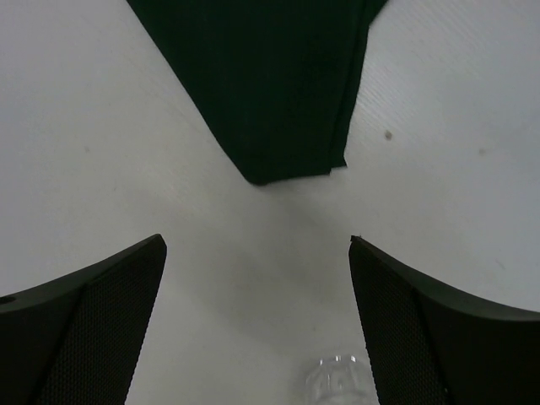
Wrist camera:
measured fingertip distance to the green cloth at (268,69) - 15.7 centimeters
